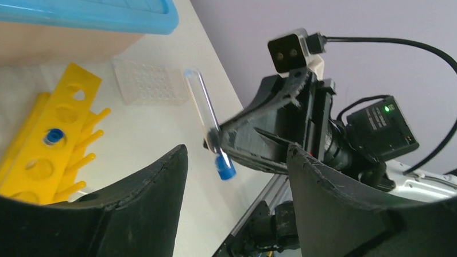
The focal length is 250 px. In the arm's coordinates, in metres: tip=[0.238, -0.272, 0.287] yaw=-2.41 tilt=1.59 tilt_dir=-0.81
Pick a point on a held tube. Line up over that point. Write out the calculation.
Held tube: pixel (206, 115)
Going straight down, the gripper lands at: (47, 236)
Error right in the image ≈ -0.012 m (as if seen from straight overhead; perspective puts the point's pixel right of the landing spot)
Error up in the image ≈ 0.031 m
Image right, in the arm's axes = (cos(yaw), sin(yaw)) = (cos(-2.41), sin(-2.41)) = (-0.744, -0.668)
Image up, in the arm's axes = (-sin(yaw), cos(yaw)) = (0.668, -0.744)
Move = error right × image right + error up × image up = -0.012 × (-0.744, -0.668) + 0.031 × (0.668, -0.744) = (0.030, -0.015) m
Goal = tip + move = (0.238, -0.272) + (0.030, -0.015) = (0.268, -0.287) m
Length of the move = √(0.030² + (-0.015)²) = 0.034 m
Lined up to begin with (within 0.02 m)? 0.034 ≥ 0.02, so no
